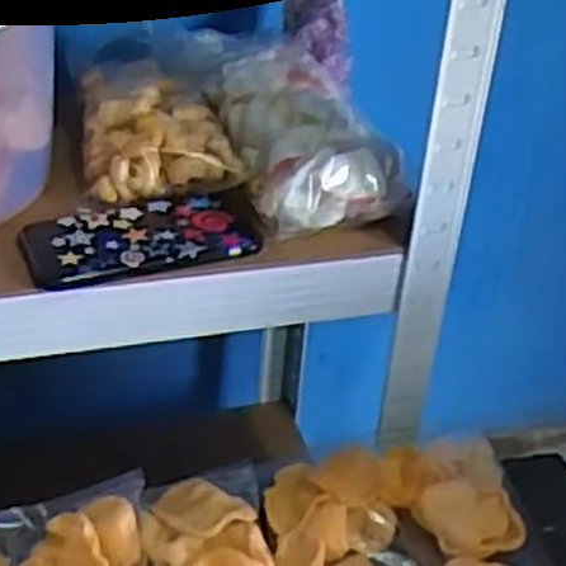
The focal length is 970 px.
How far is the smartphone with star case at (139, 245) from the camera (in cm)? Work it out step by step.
Opposite edges: (23, 260), (248, 219)
Real size ≈ 14.8 cm
Apparent size = √((248 - 23)² + (260 - 219)²) = 229 px
Depth = focal length · real size / apparent size = 970 · 14.8 / 229 = 62.7 cm
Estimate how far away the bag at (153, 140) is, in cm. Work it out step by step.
Opposite edges: (81, 162), (241, 162)
Real size ≈ 11.7 cm
Apparent size = 241 - 81 = 160 px
Depth = focal length · real size / apparent size = 970 · 11.7 / 160 = 70.9 cm
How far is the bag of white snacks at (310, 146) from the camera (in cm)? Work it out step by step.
Opposite edges: (187, 36), (405, 201)
Real size ≈ 20.1 cm
Apparent size = √((405 - 187)² + (201 - 36)²) = 273 px
Depth = focal length · real size / apparent size = 970 · 20.1 / 273 = 71.4 cm
